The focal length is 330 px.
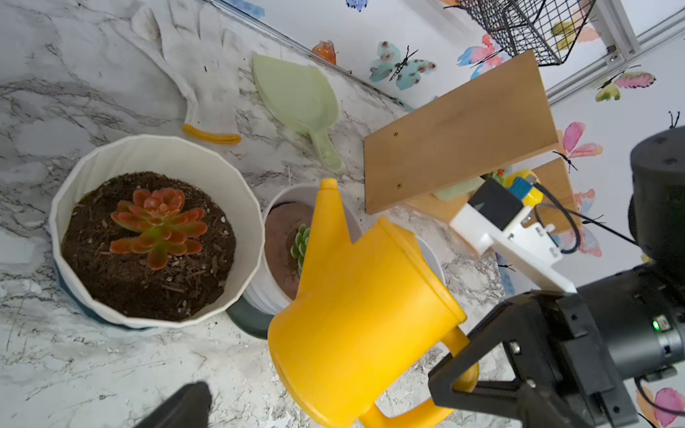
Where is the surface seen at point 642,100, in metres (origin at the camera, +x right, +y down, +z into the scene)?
(0.661, -0.235, 0.683)

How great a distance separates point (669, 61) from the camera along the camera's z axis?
2.142 ft

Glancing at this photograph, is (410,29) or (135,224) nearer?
(135,224)

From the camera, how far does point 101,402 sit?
0.294 metres

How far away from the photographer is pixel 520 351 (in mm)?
189

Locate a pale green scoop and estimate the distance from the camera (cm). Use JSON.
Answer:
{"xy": [300, 98], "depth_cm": 54.4}

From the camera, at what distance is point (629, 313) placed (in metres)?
0.180

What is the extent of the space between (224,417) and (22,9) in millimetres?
436

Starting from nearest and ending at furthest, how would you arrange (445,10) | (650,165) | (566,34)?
(650,165)
(445,10)
(566,34)

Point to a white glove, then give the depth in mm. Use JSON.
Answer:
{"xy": [193, 63], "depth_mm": 438}

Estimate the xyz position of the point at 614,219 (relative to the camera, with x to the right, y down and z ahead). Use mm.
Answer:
(612, 12, 700)

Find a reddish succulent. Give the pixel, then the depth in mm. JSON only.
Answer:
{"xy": [156, 226], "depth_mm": 265}

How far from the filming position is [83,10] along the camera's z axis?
0.387m

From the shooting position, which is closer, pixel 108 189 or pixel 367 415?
pixel 367 415

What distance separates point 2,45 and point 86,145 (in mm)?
106

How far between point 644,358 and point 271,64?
546mm

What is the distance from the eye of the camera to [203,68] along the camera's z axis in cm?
45.0

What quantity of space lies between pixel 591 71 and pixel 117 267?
0.969m

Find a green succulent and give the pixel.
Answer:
[303,244]

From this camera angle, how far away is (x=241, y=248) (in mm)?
318

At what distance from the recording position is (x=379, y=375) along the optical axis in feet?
0.692
